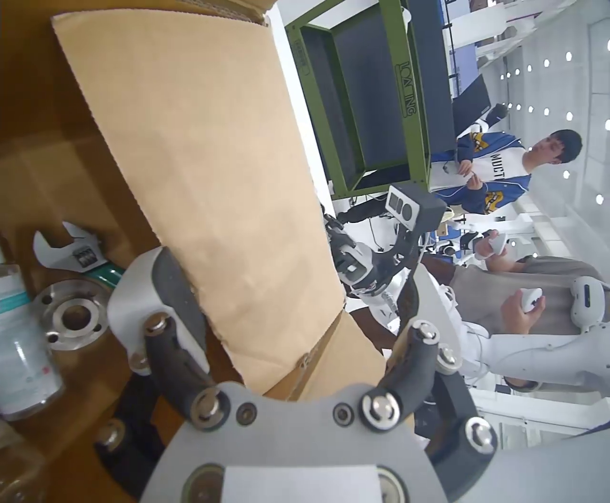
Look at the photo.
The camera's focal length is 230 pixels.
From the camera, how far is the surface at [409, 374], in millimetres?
About 68mm.

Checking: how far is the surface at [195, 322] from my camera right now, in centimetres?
The surface at [195, 322] sits about 9.1cm away.

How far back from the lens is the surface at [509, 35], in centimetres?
The camera is 327.7cm from the surface at [509, 35].

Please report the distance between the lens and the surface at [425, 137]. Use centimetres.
103.8cm or so.

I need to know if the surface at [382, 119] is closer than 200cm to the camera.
Yes.

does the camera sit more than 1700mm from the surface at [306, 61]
No.

